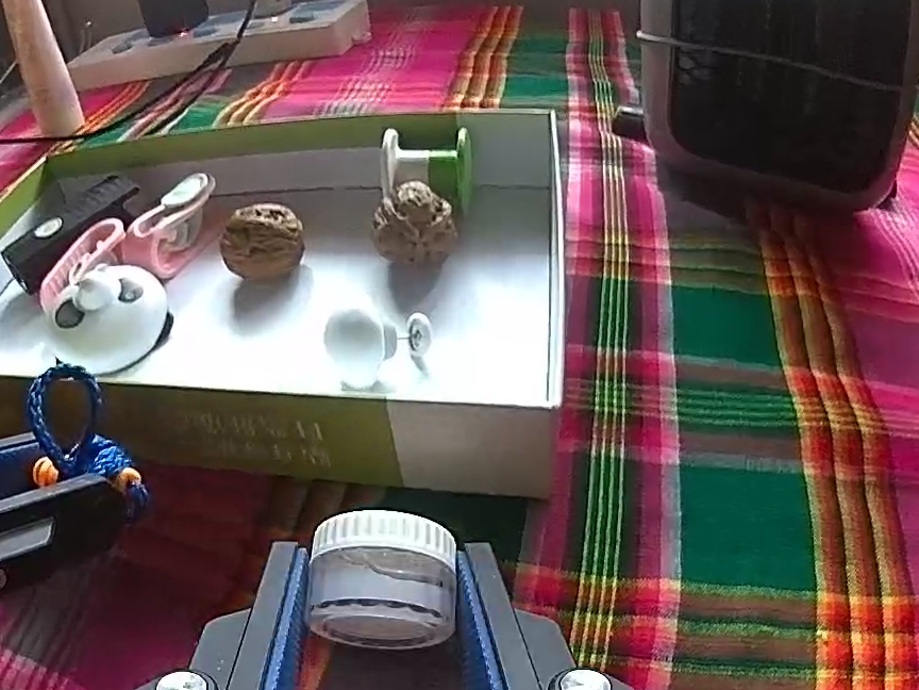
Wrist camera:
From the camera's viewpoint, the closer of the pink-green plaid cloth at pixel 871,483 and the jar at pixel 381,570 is the jar.
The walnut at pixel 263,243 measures 2.9 cm across.
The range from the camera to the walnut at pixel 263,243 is 21.8 cm.
